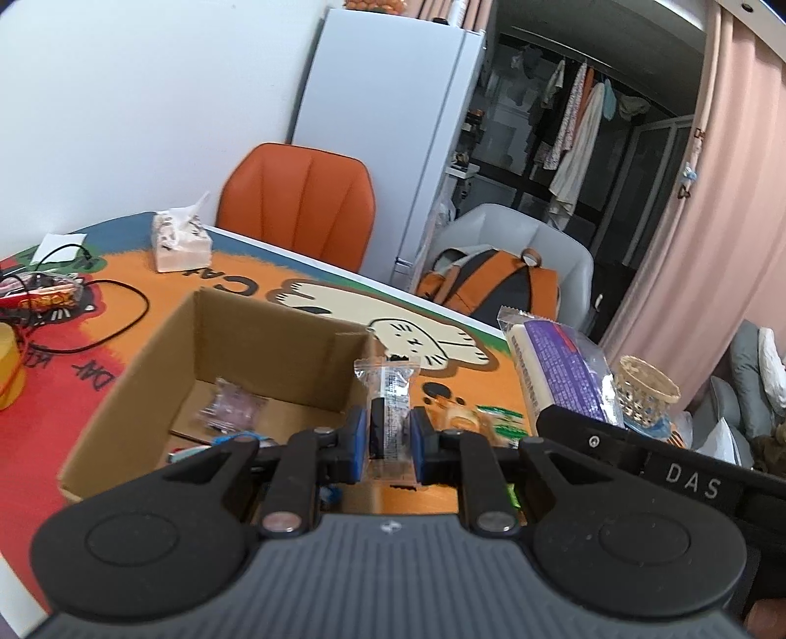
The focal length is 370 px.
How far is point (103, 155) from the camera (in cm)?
51.8
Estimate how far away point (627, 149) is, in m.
2.483
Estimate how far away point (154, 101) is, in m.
0.572
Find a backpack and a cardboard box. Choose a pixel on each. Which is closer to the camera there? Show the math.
Backpack: pixel (473, 280), depth ~ 89.6 cm
Cardboard box: pixel (288, 356), depth ~ 30.7 cm
Comparison: 30.7 < 89.6
Answer: cardboard box
